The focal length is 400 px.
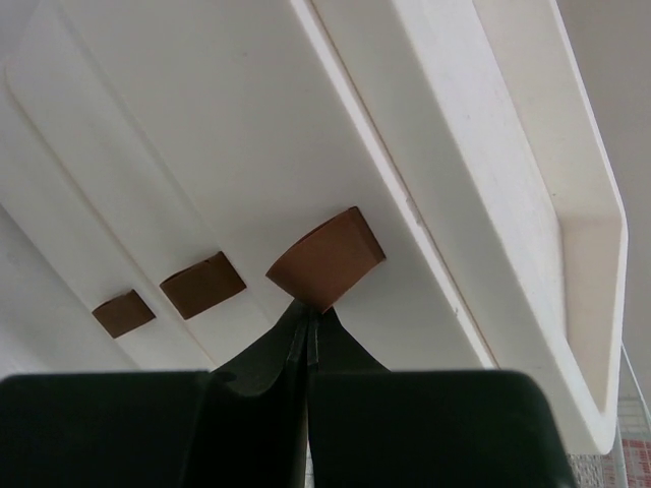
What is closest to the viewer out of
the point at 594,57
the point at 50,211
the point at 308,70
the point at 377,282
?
the point at 308,70

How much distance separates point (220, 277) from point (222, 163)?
56mm

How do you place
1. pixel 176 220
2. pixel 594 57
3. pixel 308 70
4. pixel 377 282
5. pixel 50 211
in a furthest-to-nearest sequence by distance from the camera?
pixel 594 57 → pixel 50 211 → pixel 176 220 → pixel 377 282 → pixel 308 70

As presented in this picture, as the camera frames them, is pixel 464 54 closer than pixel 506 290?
No

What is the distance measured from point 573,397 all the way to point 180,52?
179 mm

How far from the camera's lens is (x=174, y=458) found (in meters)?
0.030

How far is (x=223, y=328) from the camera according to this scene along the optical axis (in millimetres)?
206

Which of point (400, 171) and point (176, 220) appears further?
point (176, 220)

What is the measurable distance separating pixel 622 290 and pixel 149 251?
0.257 m

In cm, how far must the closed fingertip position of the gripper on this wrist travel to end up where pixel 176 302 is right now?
7.4

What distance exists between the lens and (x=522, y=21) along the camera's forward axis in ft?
0.765

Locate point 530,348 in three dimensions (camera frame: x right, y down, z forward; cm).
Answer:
(7.0, 3.5, 13.7)

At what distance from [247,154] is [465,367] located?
0.356 ft

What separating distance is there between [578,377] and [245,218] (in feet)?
0.453

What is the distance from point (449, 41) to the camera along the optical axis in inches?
6.71

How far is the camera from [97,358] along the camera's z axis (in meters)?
0.256

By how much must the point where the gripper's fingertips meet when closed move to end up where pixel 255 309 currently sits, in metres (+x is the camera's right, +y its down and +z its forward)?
(-0.028, 0.010, 0.037)

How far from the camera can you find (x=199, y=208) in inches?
6.34

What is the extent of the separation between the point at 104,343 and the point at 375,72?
247 millimetres

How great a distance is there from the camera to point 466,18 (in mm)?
210

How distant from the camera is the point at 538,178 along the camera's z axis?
0.257 metres

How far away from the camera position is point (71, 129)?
172mm

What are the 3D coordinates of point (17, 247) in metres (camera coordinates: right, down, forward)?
(-0.185, 0.000, 0.237)

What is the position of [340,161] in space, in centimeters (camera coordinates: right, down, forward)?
(0.4, -2.6, 12.2)

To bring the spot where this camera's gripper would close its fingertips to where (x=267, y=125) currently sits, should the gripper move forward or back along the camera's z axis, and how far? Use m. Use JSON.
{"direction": "back", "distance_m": 0.023}

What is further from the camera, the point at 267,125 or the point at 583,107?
the point at 583,107

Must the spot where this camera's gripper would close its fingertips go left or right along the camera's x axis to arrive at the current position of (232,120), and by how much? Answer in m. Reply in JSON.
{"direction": "left", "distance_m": 0.026}
